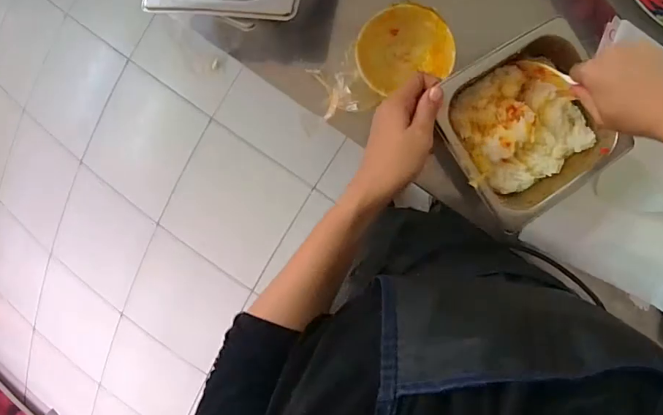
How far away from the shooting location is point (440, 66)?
450 millimetres

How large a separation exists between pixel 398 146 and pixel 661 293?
41.8 cm

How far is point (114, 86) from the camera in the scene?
1432 millimetres

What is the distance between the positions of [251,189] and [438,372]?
1248mm

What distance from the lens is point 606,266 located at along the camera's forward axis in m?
0.47

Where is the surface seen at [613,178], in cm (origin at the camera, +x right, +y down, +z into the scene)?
(33.3, -3.9, 46.1)

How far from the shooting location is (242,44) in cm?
49.6

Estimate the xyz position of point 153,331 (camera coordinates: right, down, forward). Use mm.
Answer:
(-688, 441, 1554)

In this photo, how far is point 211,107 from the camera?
1393 millimetres

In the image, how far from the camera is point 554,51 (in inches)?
15.97

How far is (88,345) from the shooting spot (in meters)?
1.63

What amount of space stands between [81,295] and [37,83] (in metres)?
1.05

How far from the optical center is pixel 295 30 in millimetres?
555

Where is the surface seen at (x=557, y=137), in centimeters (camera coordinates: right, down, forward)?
(23.5, -7.6, 42.7)

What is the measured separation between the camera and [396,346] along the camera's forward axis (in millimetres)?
228
